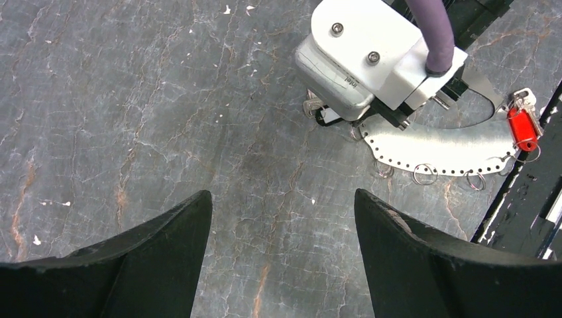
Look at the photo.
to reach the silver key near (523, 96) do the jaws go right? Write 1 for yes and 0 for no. 1
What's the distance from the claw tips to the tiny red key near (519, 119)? roughly 29.7 cm
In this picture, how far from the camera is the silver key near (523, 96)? roughly 30.4 cm
